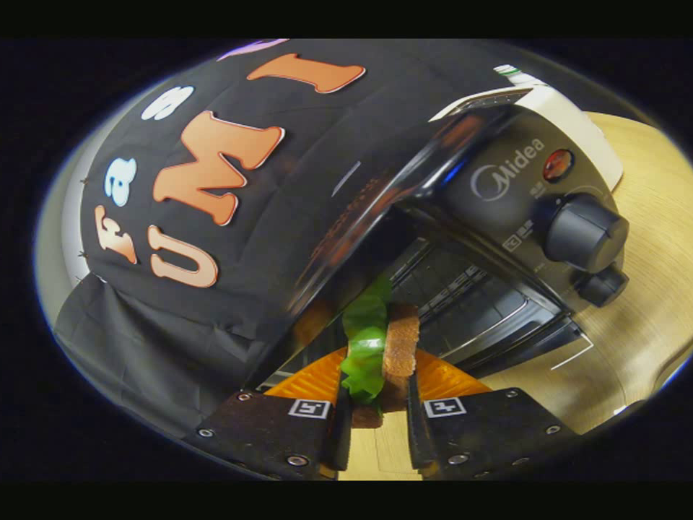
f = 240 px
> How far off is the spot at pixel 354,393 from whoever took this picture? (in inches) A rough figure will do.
4 inches
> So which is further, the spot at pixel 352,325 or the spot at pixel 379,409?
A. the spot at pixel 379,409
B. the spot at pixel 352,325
B. the spot at pixel 352,325
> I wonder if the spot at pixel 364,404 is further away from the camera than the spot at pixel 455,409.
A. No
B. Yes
B. Yes
